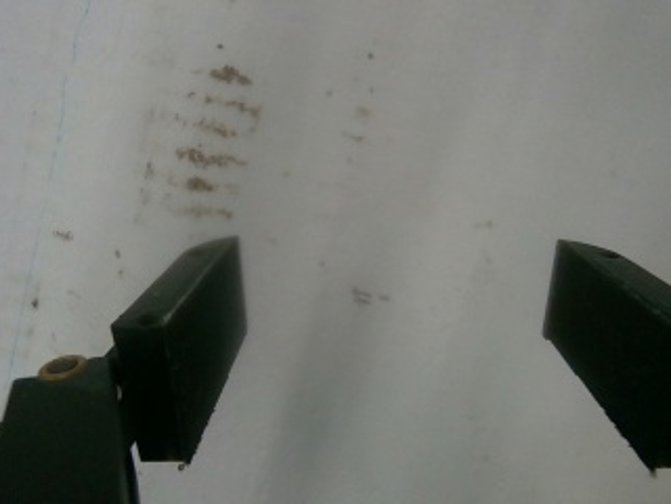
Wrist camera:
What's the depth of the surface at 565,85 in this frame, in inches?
7.1
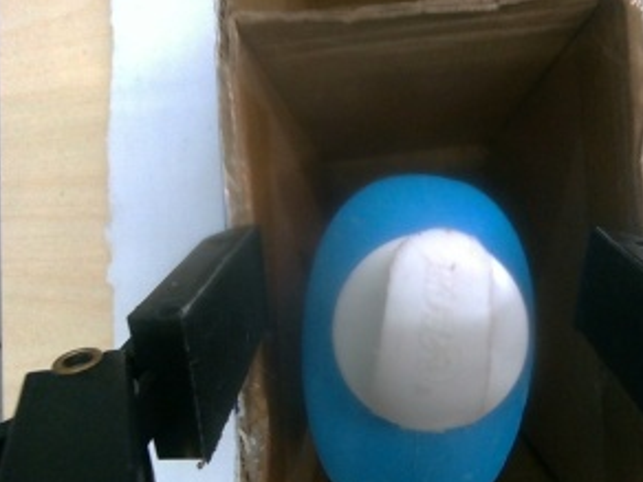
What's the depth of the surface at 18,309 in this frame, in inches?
12.9
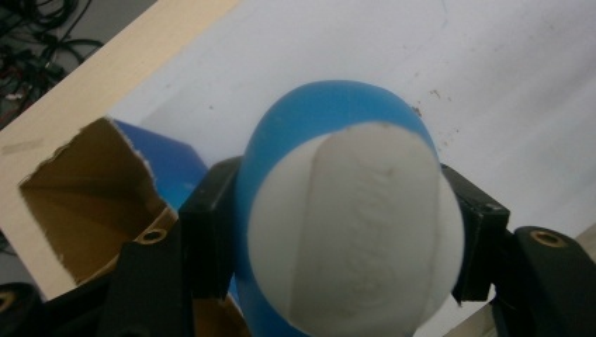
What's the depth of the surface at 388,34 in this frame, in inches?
15.4
